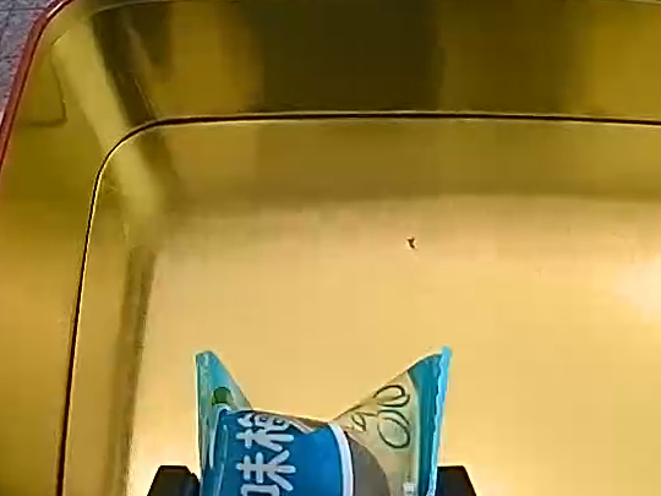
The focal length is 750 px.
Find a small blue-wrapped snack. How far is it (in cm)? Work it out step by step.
Location: (288, 484)
Edge pixels: (203, 481), (434, 484)
Size in pixels = √((434 − 203)² + (484 − 481)²) = 231 px
Real size ≈ 3.5 cm
Distance from the camera = focal length × real size ÷ size in pixels = 750 × 3.5 ÷ 231 = 11.4 cm
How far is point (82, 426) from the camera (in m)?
0.138
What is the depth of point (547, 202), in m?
0.152
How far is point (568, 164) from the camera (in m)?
0.155
